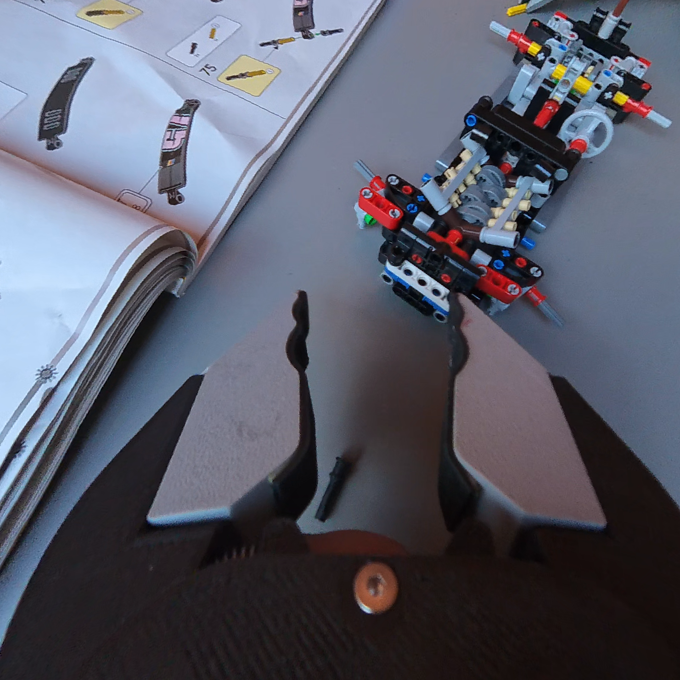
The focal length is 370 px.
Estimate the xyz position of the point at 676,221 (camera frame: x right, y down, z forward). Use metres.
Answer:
(0.212, -0.075, 0.206)

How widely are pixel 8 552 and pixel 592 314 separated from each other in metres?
0.27

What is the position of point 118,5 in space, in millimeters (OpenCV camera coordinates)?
(-132, -205, 236)

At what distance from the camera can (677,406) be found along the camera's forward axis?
0.17m

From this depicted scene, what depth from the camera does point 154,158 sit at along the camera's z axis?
0.20m

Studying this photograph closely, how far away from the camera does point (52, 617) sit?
0.185ft

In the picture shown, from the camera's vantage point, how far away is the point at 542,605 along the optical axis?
46mm

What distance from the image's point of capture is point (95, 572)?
60mm

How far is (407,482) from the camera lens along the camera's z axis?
6.16 inches

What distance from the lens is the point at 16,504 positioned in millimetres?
141

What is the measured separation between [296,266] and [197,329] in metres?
0.06

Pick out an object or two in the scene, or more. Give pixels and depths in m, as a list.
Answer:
- open instruction booklet (130,80): 0.215 m
- grey tabletop (654,318): 0.184 m
- black pin (332,487): 0.151 m

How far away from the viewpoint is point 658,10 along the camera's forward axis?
277 mm

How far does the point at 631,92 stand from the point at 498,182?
0.461 feet
